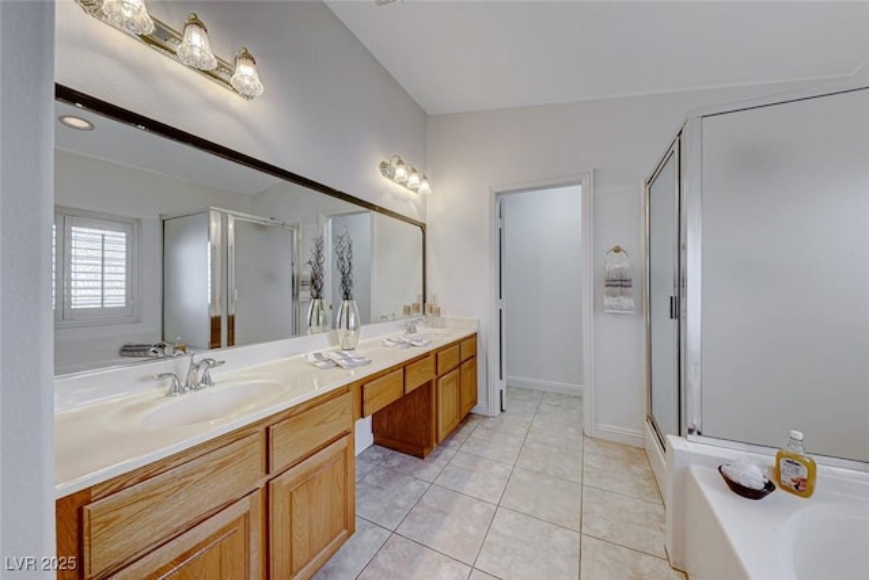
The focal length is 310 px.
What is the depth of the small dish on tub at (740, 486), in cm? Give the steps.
Endpoints: (718, 471), (775, 487)
Real size ~ 21.4 cm
Apparent size = sqrt((775 - 718)**2 + (487 - 471)**2) = 59 px
Depth = focal length * real size / apparent size = 310 * 21.4 / 59 = 112.4 cm
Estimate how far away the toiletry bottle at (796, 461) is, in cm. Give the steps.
Endpoints: (799, 430), (793, 494)
Real size ~ 23.4 cm
Apparent size = sqrt((799 - 793)**2 + (494 - 430)**2) = 64 px
Depth = focal length * real size / apparent size = 310 * 23.4 / 64 = 113.3 cm
